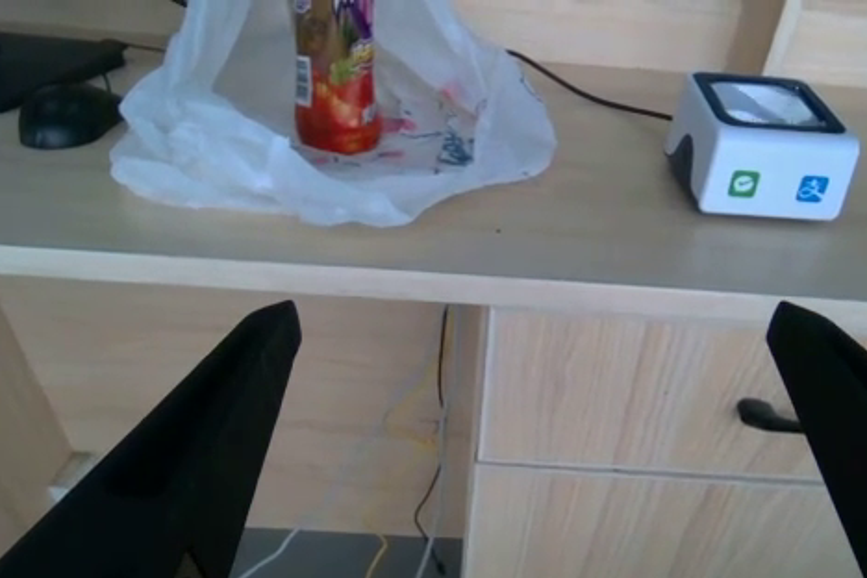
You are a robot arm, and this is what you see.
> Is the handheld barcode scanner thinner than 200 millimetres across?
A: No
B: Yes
B
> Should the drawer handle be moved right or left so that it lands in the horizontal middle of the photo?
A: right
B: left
B
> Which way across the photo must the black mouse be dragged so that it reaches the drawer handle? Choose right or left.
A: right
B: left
A
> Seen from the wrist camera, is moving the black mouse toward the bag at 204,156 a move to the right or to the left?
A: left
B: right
B
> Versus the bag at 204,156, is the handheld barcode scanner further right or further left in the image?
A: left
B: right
B
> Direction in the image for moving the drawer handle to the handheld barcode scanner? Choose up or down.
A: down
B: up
B
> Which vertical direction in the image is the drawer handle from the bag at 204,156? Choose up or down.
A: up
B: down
B
